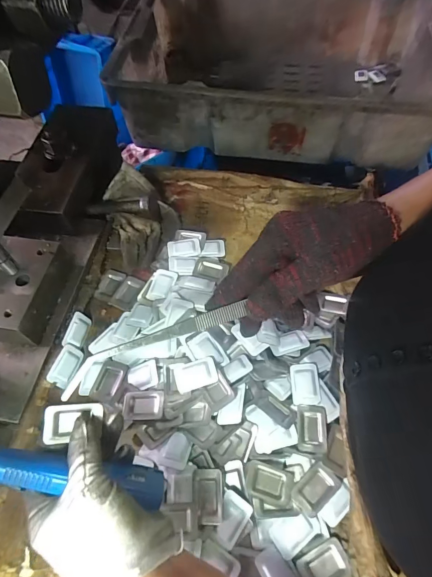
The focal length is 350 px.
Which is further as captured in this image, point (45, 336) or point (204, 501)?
point (45, 336)

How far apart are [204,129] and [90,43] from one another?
1.03 m

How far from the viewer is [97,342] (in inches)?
14.91

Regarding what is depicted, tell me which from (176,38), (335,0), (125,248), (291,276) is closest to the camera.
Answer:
(291,276)

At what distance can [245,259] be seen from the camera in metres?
0.29

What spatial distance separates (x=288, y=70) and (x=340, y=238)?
26.63 inches

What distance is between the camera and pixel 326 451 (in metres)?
0.31

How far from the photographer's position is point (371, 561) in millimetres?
248

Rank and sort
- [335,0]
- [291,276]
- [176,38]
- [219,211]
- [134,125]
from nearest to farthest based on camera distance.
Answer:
[291,276] → [219,211] → [134,125] → [335,0] → [176,38]

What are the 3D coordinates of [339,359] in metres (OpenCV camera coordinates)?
(0.129, 0.074, 0.361)

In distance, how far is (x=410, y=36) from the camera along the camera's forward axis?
2.377 ft

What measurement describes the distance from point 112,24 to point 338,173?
45.05 inches

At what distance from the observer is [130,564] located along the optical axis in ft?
0.64

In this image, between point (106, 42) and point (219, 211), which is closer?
point (219, 211)

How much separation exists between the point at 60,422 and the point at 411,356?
254mm

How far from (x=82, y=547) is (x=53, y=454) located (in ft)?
0.23

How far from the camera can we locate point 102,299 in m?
0.41

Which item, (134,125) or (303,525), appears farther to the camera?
(134,125)

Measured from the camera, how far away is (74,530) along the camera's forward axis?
0.690 feet

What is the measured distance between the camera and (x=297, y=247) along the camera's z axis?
280mm

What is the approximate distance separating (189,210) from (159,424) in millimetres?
276

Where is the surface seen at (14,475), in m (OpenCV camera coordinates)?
(-0.132, 0.123, 0.234)

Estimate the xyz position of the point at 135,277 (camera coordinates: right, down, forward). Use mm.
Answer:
(-97, -14, 420)
